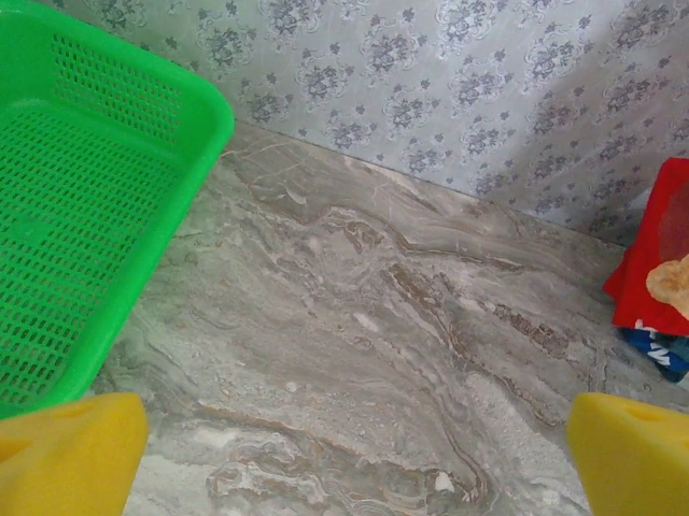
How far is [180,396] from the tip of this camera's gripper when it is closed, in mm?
325

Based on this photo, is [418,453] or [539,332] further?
[539,332]

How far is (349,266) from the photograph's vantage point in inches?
20.03

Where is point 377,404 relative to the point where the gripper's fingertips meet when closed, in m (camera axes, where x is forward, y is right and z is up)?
(0.339, 0.027, -0.115)

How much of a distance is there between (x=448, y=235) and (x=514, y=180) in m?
0.14

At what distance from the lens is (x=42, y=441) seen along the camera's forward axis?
0.227 feet

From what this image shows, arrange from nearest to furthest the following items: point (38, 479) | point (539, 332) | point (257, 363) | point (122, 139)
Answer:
point (38, 479), point (257, 363), point (122, 139), point (539, 332)

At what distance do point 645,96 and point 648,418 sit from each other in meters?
0.57

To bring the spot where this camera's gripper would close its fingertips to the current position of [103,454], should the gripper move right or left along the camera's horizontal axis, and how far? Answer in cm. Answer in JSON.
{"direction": "left", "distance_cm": 4.8}

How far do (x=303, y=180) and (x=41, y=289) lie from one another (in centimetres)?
30.9

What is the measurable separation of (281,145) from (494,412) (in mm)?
426

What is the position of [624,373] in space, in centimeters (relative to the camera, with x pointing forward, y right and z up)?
(59.0, 38.9, -16.3)

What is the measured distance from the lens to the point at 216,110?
1.387 ft

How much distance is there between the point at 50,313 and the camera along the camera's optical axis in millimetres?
362

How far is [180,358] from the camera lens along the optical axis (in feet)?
1.26

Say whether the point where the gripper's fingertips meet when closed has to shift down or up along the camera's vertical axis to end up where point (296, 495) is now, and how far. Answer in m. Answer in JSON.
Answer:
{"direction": "down", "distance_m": 0.170}

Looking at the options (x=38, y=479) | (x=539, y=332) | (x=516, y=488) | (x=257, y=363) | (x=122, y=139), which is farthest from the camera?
(x=539, y=332)

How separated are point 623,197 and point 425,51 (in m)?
0.41

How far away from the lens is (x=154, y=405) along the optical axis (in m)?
0.36

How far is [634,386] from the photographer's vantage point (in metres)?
0.58

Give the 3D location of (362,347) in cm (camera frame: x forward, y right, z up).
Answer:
(45.9, 1.4, -9.7)

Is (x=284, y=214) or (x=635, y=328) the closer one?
(x=284, y=214)

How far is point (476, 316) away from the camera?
1.781 ft

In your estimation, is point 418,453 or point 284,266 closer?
point 418,453

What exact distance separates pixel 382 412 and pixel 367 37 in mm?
404

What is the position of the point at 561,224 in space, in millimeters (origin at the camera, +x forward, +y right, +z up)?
(714, 360, 59)

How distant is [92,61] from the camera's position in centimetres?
42.4
